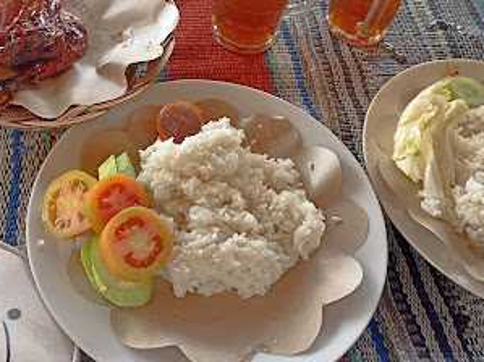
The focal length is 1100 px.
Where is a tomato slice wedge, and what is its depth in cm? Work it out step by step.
Pixel: (136, 244)
Opposite edges: (118, 277), (152, 210)
Span in the image = sqrt((152 - 118)^2 + (277 - 210)^2) = 75 px
Physical span: about 4.7 cm
Depth = focal length * physical span / span in the image = 1100 * 4.7 / 75 = 68.9 cm
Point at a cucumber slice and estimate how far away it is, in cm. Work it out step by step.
Pixel: (112, 283)
Opposite edges: (80, 252), (143, 304)
Span in the image = sqrt((143 - 80)^2 + (304 - 252)^2) = 82 px
Physical span: about 5.1 cm
Depth = focal length * physical span / span in the image = 1100 * 5.1 / 82 = 68.4 cm
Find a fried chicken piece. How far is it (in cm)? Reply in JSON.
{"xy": [10, 31], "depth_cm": 79.7}
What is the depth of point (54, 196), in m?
0.724
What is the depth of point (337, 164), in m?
0.776
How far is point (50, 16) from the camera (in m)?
0.813
